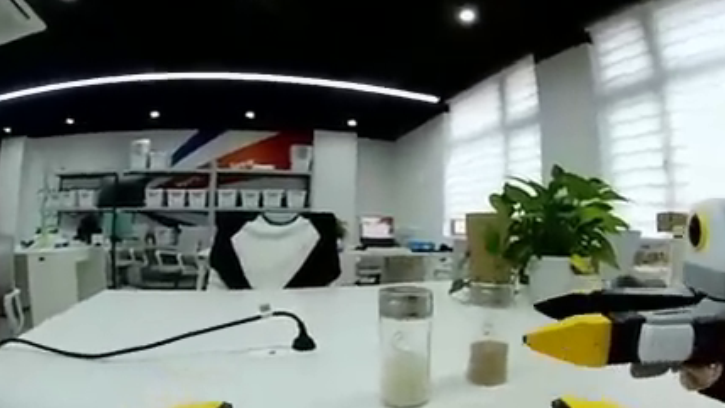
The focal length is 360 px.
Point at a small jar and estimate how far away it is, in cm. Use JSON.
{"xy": [405, 307], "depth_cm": 33.4}
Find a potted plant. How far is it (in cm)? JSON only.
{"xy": [563, 222], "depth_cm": 80.7}
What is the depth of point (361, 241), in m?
3.35
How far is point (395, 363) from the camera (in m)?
0.34
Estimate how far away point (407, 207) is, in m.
5.29
